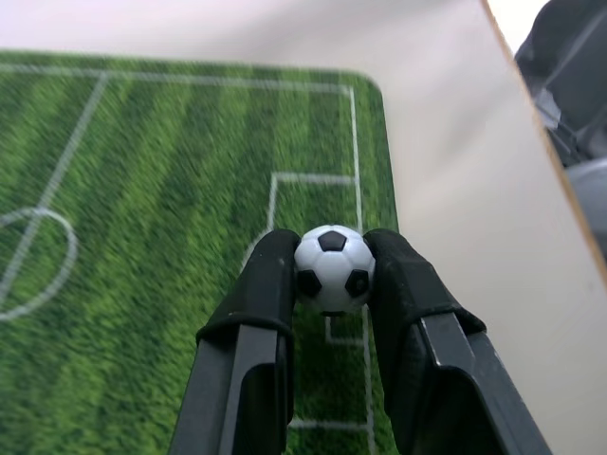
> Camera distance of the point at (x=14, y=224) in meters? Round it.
0.13 m
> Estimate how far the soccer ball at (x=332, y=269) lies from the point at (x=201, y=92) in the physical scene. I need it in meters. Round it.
0.12 m
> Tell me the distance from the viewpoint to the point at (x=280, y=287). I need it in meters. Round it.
0.07 m
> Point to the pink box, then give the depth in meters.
can't see any pink box
